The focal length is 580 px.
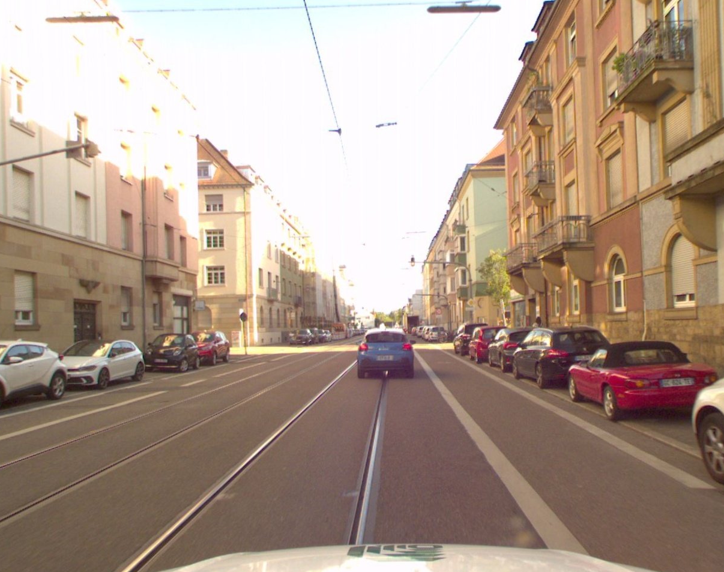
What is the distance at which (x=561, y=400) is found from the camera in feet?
38.6

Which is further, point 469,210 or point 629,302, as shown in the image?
point 469,210

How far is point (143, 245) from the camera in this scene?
29890mm

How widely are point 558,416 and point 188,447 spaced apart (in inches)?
235

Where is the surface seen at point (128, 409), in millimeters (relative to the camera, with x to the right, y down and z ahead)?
(-4776, 2530, 12061)

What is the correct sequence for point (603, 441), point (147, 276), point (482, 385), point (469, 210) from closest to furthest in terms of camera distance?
point (603, 441) < point (482, 385) < point (147, 276) < point (469, 210)

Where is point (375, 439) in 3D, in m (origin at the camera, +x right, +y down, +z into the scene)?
(0.19, 2.06, 7.81)

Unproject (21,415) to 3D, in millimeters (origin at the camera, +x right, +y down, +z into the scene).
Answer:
(-6937, 2649, 12087)

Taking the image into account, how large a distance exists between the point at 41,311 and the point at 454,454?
63.0ft

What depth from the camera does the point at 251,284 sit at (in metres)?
52.9

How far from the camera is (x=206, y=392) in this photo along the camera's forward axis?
48.2ft

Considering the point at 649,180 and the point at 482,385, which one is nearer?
the point at 482,385

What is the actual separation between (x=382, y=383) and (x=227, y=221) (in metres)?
40.8

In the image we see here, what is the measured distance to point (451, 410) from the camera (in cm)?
1027

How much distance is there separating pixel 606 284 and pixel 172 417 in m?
15.5

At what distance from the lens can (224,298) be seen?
53.0m

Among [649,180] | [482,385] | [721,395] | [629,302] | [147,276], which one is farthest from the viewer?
[147,276]

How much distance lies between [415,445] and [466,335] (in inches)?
897

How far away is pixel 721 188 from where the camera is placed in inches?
484

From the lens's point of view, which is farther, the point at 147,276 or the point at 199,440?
the point at 147,276

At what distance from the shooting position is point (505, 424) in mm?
8947

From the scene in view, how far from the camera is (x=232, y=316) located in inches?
2081

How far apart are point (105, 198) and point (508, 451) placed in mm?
23943
